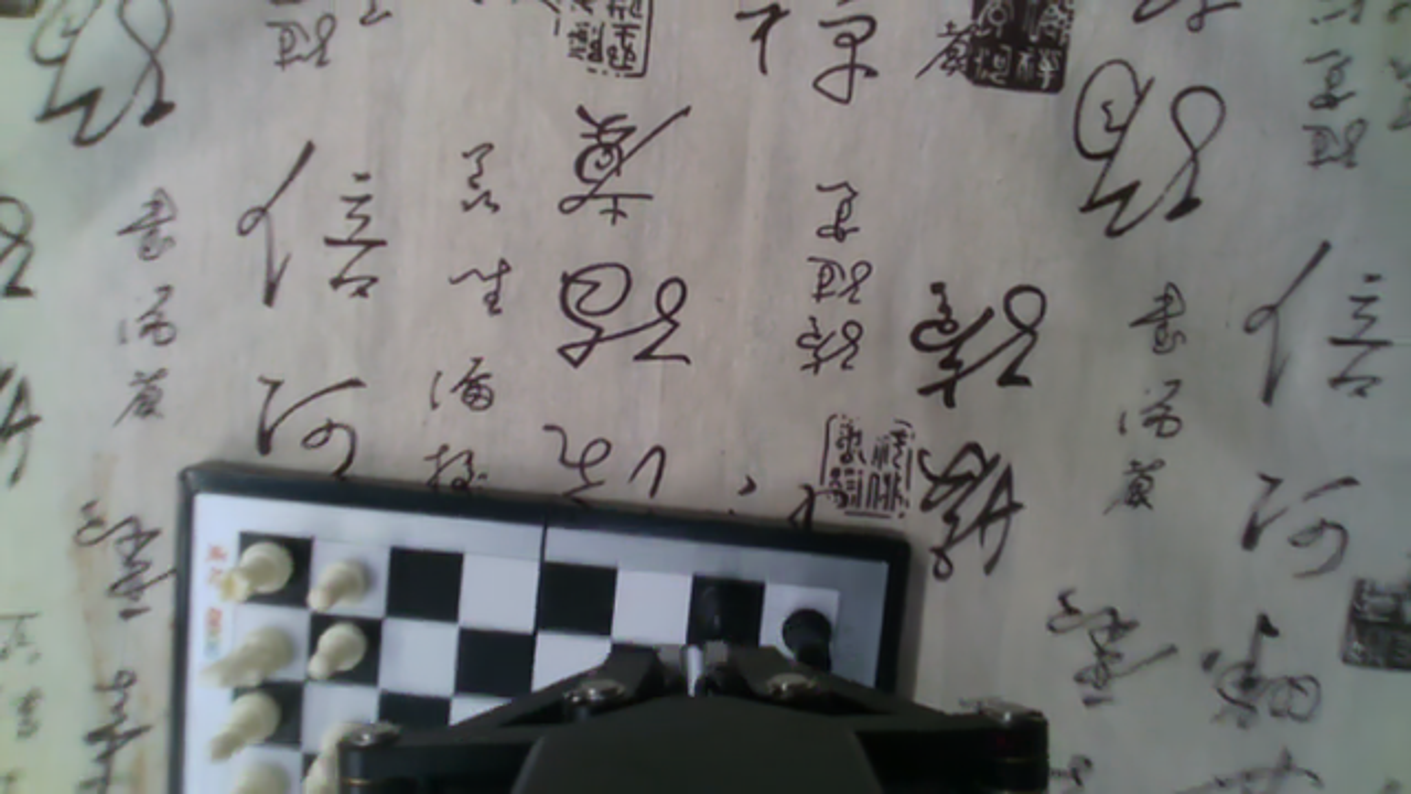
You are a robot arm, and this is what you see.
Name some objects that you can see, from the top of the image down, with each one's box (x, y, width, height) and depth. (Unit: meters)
black and white chessboard: [172, 465, 736, 327]; 0.301 m
white chess piece: [218, 543, 75, 59]; 0.293 m
white chess piece: [306, 560, 62, 53]; 0.296 m
black chess piece: [783, 609, 50, 64]; 0.296 m
white chess piece: [309, 622, 59, 57]; 0.296 m
white chess piece: [201, 626, 92, 62]; 0.295 m
white chess piece: [209, 690, 71, 71]; 0.298 m

